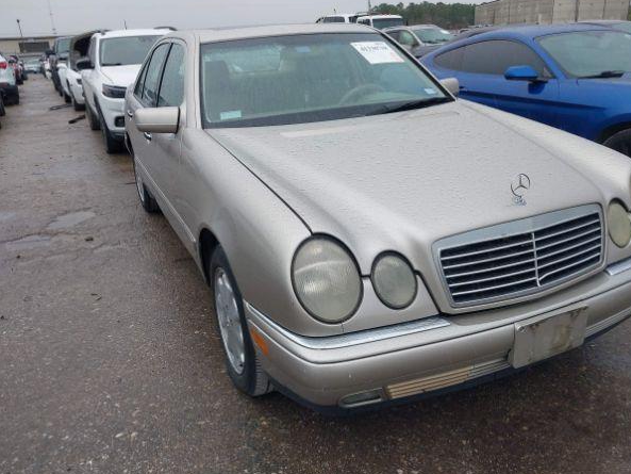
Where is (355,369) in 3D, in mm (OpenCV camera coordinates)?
(128, 419, 1799)

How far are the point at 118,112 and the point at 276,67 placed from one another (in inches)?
195

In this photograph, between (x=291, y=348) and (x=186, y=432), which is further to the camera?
(x=186, y=432)

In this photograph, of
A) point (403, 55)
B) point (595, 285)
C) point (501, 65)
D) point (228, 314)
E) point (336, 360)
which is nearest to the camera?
point (336, 360)

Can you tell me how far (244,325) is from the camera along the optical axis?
2.27 m

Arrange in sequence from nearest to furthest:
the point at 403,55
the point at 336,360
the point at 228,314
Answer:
1. the point at 336,360
2. the point at 228,314
3. the point at 403,55

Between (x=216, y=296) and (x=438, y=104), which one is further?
(x=438, y=104)

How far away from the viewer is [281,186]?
220 cm

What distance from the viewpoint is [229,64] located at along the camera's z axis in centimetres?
321

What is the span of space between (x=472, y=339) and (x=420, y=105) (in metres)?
1.76

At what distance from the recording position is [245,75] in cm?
316

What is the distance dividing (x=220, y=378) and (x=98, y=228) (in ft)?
9.17

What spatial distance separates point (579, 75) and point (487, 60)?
1.12 m

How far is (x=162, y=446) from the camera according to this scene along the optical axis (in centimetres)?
230

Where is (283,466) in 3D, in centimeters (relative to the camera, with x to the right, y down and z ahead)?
(-12, 88, 218)

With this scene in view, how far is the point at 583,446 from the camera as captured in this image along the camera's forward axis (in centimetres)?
219

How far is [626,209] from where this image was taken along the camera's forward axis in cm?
230

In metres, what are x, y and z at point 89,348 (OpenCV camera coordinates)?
(-1.21, 0.60, 3.07)

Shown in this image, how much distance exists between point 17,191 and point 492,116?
556 centimetres

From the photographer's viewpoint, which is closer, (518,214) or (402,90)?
(518,214)

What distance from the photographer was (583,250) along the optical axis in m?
2.11

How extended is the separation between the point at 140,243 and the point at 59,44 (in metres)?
15.6

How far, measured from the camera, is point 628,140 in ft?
14.0
